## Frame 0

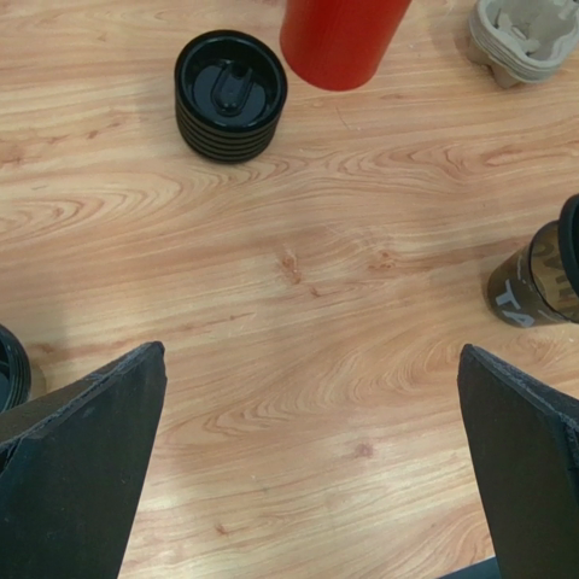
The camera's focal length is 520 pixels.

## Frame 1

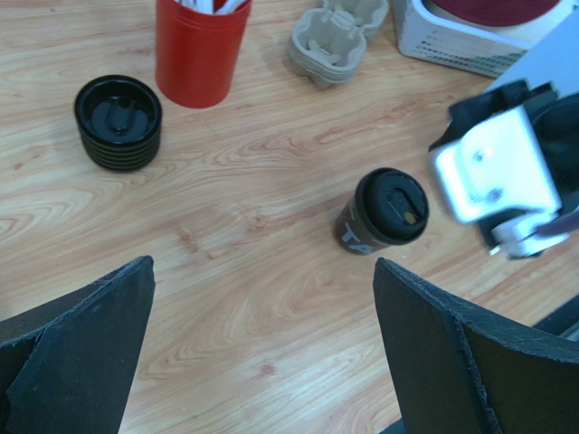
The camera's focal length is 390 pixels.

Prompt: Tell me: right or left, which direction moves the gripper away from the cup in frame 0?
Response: Left

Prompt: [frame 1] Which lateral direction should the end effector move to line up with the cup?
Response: Left

